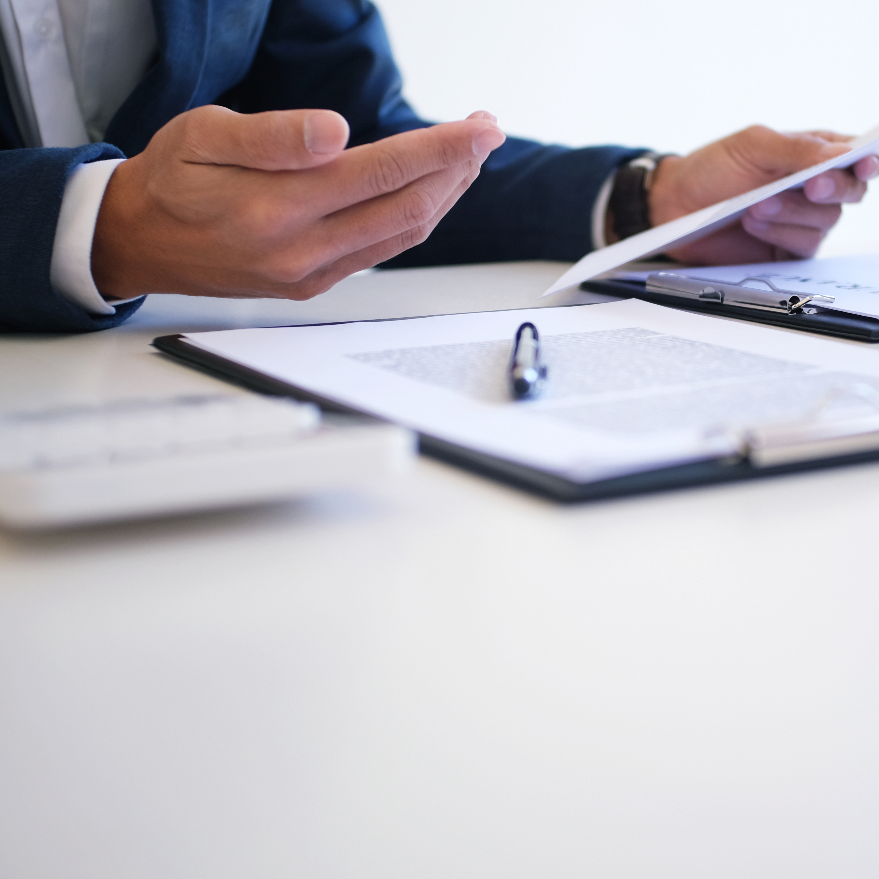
closer to viewer the metal clip on clipboard @ [735, 293] vs the black clipboard @ [681, 470] - the black clipboard
the document with printed text @ [641, 390] depth (from camera) - 56.0cm
